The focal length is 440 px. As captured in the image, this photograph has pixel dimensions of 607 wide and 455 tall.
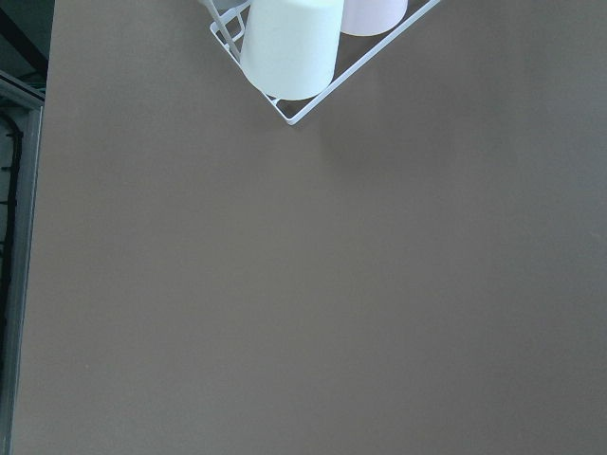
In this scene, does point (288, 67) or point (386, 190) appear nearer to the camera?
point (288, 67)

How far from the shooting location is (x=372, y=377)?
0.411m

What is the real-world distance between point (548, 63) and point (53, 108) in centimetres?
51.1

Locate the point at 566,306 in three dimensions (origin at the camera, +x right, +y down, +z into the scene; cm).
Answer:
(23.7, 6.9, 39.6)

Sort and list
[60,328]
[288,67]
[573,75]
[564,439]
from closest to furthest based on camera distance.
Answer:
[288,67]
[564,439]
[573,75]
[60,328]

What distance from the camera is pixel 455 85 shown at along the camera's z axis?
1.404ft

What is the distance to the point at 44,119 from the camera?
48.1 cm

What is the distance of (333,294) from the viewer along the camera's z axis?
423 mm

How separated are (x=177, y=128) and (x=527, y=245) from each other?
362mm

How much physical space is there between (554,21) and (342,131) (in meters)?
0.228

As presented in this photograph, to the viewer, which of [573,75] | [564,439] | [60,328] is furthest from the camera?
[60,328]

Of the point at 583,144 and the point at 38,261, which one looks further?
the point at 38,261

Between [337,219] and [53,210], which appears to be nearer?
[337,219]

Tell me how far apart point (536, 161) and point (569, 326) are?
15.3 centimetres

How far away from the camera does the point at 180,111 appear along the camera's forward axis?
18.15 inches

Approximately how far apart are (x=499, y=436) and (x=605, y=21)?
40.0 centimetres

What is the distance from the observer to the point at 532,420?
1.281 feet

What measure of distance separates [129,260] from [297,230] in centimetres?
17.6

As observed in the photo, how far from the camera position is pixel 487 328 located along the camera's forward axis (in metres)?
0.403

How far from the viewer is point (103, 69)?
0.477 metres

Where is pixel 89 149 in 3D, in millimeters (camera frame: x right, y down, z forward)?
(-229, -86, 470)

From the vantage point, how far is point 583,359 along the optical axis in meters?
0.390

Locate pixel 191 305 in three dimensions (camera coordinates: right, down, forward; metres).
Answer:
(-0.112, 0.075, 0.439)
